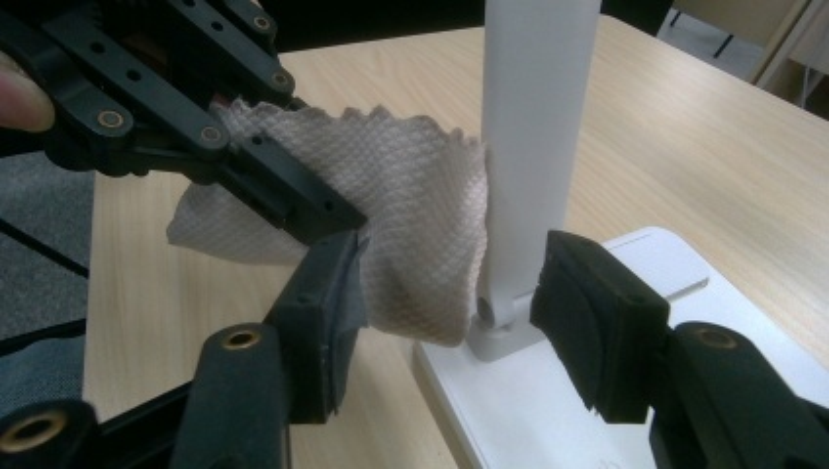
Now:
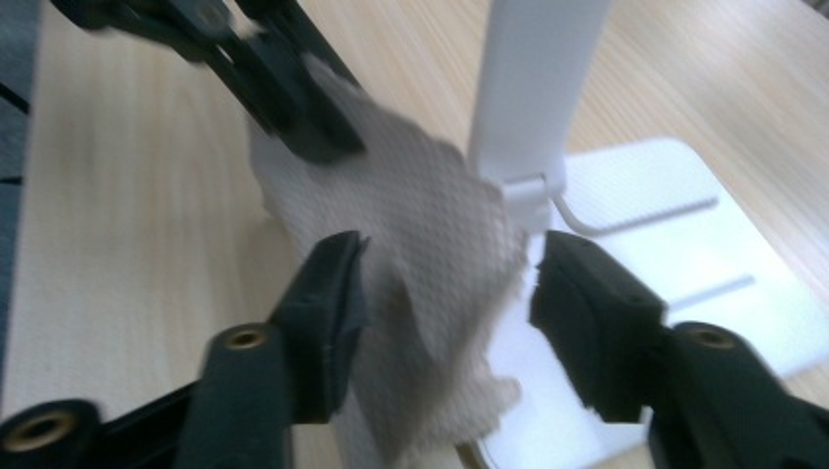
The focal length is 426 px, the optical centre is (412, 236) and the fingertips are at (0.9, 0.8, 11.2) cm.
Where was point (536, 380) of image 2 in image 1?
out of view
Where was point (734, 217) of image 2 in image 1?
[726, 292]
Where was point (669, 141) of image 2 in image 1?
[655, 229]
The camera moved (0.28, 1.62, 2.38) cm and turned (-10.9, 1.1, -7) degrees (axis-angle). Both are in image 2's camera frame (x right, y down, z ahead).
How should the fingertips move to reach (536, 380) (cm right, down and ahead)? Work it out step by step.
In image 1: out of view, so can't triangulate
Depth by eye: about 15.2 cm
Right of the camera = (x - centre x) * depth / focal length = (536 - 412) * 15.2 / 426 = 4.4 cm
Down from the camera = (y - centre y) * depth / focal length = (380 - 236) * 15.2 / 426 = 5.1 cm
Offset = (right, down, depth) - fingertips = (4.4, 5.1, 15.2) - (0.9, 0.8, 11.2) = (3.5, 4.3, 4.0) cm
Between the fingers? no
